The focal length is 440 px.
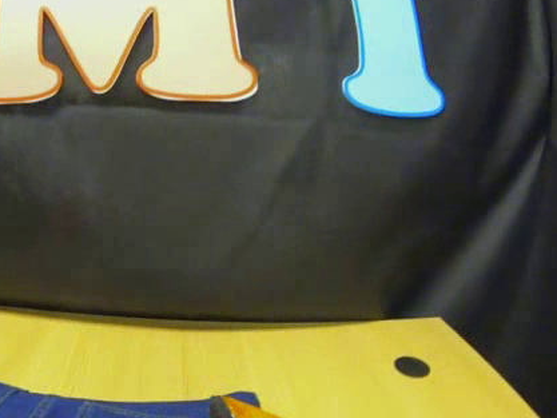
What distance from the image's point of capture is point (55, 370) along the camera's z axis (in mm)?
403

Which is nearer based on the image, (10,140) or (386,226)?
(10,140)

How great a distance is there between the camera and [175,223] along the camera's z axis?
532 mm

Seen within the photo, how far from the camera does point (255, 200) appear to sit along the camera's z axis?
1.813 ft

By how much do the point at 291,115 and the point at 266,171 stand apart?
8.8 centimetres

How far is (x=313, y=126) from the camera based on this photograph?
549mm

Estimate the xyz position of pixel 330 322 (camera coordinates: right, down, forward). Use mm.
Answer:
(91, 193, 645)

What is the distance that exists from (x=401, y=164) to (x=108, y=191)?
1.328 feet

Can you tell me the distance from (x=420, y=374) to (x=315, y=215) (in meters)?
0.28

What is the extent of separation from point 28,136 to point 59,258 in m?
0.19

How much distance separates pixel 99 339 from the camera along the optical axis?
48.9 centimetres

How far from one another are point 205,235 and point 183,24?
0.31 m

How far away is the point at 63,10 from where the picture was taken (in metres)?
0.42

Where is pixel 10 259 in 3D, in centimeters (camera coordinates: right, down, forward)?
(-35.7, 7.9, 48.7)

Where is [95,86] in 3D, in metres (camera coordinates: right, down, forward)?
(-0.207, -0.170, 0.455)

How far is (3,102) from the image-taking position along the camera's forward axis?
1.380 feet

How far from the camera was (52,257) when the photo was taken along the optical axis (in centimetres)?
50.3

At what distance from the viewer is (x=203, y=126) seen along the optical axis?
50.8cm

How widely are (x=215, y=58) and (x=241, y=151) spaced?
0.14 metres
